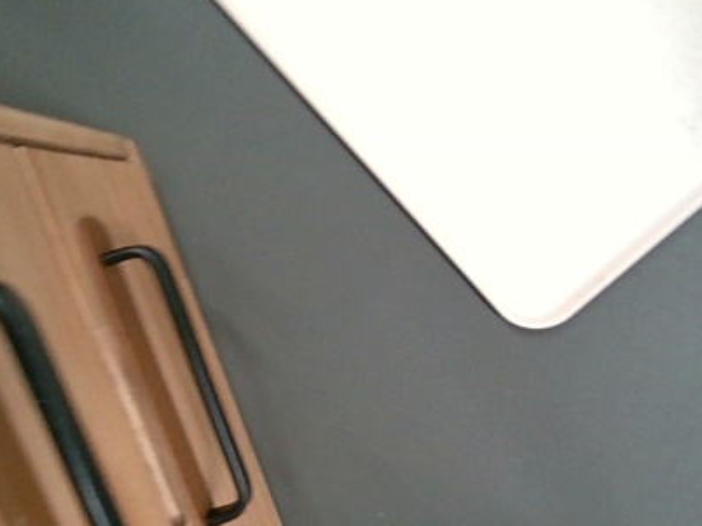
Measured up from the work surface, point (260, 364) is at 0.000 metres.
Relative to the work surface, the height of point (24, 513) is 0.279 metres.
